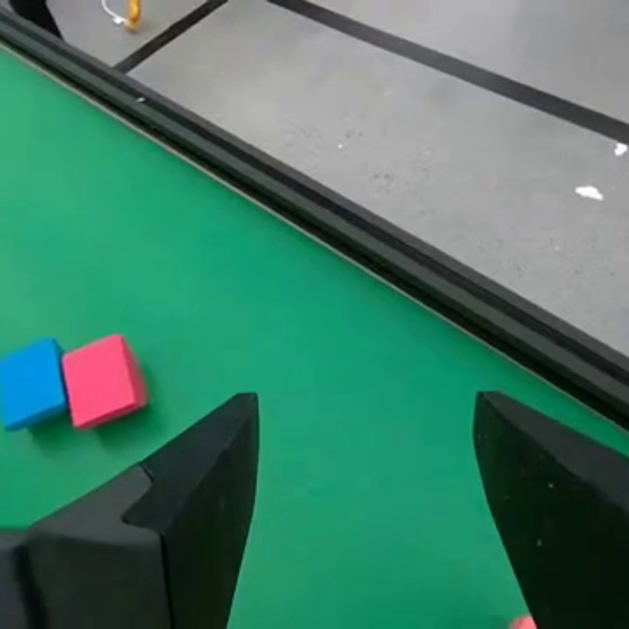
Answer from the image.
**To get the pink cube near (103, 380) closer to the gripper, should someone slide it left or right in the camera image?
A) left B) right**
B) right

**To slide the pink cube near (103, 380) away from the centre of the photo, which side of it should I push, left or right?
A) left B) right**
B) right

